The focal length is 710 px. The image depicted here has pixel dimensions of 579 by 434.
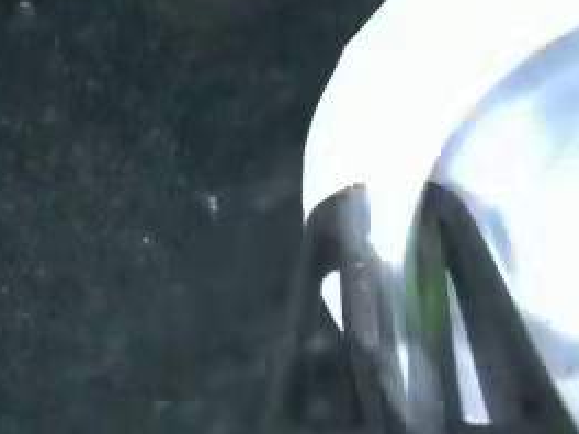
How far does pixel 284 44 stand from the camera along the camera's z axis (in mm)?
123

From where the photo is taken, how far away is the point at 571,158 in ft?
0.394

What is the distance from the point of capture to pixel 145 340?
0.144 m

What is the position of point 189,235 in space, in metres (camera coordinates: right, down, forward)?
(-0.019, 0.004, 0.136)

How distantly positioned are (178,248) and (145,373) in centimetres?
2.9

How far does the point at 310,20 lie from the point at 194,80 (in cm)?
2.3

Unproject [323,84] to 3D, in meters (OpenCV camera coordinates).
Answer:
(0.006, -0.023, 0.126)

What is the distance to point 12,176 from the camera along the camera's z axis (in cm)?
13.2

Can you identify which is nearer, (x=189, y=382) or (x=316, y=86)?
(x=316, y=86)

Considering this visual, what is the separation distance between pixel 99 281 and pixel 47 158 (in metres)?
0.026

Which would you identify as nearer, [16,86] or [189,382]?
[16,86]

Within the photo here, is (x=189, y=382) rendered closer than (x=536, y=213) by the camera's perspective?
No

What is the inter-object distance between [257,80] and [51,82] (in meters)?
0.036

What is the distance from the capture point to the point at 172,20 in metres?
0.122

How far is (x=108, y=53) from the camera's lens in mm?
124

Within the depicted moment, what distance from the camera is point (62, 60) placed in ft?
0.409

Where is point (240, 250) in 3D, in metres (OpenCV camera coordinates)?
(-0.009, 0.007, 0.137)

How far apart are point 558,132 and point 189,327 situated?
0.259ft

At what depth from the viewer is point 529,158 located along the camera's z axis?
0.120 m

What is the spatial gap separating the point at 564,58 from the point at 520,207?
0.026 metres

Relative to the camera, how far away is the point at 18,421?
151 mm
